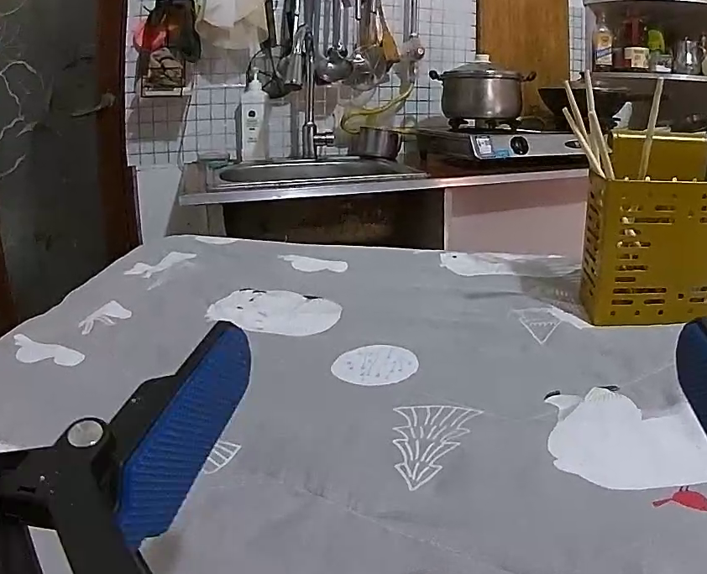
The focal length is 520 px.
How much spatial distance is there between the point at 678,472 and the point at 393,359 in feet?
0.706

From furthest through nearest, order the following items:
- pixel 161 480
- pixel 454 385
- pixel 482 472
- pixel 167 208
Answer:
1. pixel 167 208
2. pixel 454 385
3. pixel 482 472
4. pixel 161 480

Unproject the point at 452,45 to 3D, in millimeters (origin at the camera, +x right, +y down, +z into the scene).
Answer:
(334, -853, 1676)

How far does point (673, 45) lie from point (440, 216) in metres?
1.353

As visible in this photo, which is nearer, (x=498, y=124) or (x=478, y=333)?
(x=478, y=333)

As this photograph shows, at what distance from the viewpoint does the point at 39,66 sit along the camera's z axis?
1.333m

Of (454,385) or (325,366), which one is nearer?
(454,385)

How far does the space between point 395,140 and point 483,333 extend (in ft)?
4.180

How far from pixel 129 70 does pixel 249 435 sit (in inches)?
58.45

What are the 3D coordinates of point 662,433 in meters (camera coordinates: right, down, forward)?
(0.175, 0.096, 0.261)

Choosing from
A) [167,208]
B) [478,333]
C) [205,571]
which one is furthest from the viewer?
[167,208]

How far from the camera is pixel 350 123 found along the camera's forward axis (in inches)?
62.96

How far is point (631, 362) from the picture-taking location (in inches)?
13.62

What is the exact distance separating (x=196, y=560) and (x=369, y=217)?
3.650 feet

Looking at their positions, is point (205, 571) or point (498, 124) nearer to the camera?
point (205, 571)

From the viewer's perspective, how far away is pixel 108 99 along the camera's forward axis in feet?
4.690

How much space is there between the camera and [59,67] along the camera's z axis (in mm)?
1356

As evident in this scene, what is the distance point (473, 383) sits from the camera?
0.347 metres

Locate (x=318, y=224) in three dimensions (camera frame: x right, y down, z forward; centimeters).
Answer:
(-8.3, -14.6, 122.7)

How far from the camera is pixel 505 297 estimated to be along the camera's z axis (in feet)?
1.576

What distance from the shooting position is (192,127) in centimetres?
153.5

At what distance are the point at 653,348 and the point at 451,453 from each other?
19.9cm

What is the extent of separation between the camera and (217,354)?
0.354 feet
